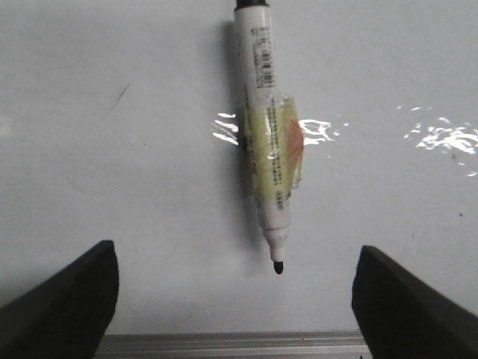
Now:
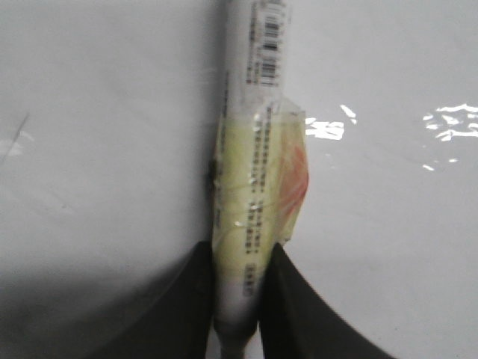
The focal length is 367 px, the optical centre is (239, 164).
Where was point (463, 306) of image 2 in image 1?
[376, 230]
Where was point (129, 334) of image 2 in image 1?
on the gripper
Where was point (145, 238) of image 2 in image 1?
[180, 166]
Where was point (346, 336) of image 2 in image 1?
on the gripper
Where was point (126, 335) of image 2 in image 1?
on the gripper
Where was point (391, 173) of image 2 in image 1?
[334, 139]
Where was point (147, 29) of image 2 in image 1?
[194, 38]
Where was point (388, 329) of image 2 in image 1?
[327, 240]
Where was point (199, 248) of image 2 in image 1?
on the gripper
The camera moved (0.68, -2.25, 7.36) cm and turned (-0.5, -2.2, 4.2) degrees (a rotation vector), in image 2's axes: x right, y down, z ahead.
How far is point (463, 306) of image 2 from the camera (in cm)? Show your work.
Same point in image 1: (376, 230)
Lens distortion: small
Without the rotation = (376, 230) rotated by (0.5, 2.2, -4.2) degrees = (397, 217)
Shift in y = 217 - 306 = -89 px
Pixels from centre = 217 - 164 = 53 px
Depth = (focal length × move down - pixels from centre × move ahead) / shift = (367 × (-2.25) - 53 × 7.36) / (-89) = (-825.75 - 390.08) / (-89) = -1215.83 / (-89) = 13.7 cm
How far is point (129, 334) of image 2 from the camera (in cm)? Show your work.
Same point in image 1: it moves with the camera, so can't triangulate
Depth ≈ 6.7 cm
